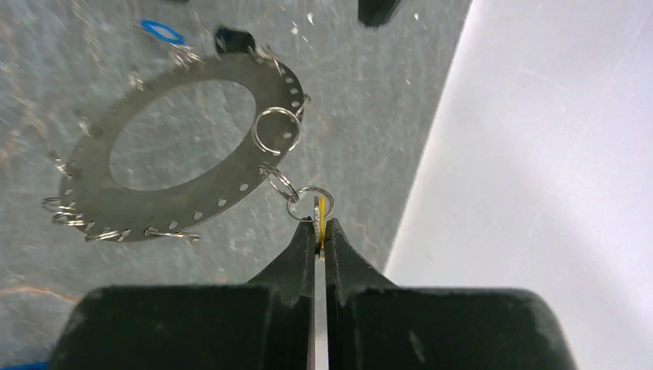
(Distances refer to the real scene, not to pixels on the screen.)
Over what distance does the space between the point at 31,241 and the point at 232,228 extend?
0.20m

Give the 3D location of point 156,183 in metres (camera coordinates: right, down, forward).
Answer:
(-0.169, -0.002, 0.333)

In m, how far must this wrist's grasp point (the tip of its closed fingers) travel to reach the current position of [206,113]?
0.24

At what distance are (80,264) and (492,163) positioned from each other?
0.63 meters

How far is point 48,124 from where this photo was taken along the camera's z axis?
0.838 ft

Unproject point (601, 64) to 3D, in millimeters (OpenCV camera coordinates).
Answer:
(405, -178, 483)

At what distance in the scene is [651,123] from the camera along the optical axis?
1.491ft

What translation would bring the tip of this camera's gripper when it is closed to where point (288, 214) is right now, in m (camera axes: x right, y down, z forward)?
(-0.052, 0.025, 0.336)

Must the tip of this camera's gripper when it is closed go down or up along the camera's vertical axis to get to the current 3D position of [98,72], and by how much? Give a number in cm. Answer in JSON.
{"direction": "up", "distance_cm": 10.7}

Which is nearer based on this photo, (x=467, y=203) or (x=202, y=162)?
(x=202, y=162)

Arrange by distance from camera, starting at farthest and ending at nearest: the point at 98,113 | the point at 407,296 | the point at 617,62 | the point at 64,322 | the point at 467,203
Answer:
the point at 467,203 > the point at 617,62 > the point at 64,322 > the point at 98,113 > the point at 407,296

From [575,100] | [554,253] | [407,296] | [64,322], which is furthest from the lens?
[554,253]

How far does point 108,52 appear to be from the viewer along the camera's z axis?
261mm

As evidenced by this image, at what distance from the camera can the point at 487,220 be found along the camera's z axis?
0.64m

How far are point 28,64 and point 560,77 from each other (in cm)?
65.5

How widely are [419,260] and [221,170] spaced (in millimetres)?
689

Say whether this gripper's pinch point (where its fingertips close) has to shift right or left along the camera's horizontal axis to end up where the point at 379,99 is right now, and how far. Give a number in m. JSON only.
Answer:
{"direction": "right", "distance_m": 0.086}

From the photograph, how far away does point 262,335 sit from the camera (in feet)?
0.11

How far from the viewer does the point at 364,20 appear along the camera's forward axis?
0.13 metres

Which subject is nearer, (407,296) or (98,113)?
(407,296)

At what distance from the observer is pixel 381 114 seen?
0.54 metres

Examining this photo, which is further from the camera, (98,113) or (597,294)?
(597,294)

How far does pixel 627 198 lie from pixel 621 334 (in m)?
0.22

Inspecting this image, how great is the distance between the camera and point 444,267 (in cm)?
72.0

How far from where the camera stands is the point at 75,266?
314 millimetres

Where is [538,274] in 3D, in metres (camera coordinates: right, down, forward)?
(0.379, 0.156, 0.586)

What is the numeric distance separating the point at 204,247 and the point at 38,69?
0.790ft
